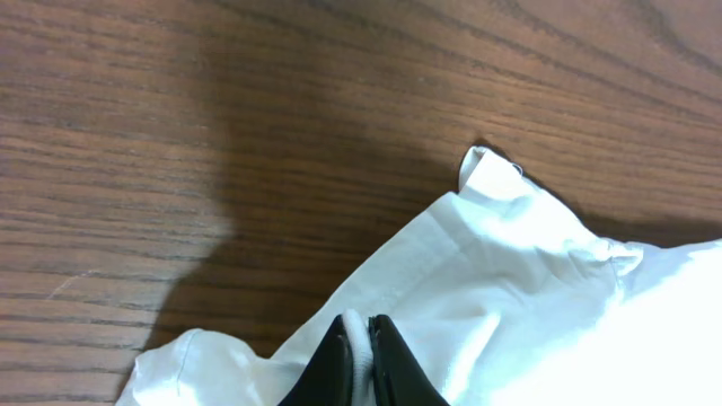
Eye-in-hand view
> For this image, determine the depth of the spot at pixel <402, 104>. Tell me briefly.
Roughly 16.2 cm from the viewpoint.
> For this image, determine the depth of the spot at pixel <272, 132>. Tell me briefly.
Roughly 15.1 cm from the viewpoint.
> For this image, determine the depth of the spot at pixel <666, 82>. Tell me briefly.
Roughly 19.6 cm from the viewpoint.
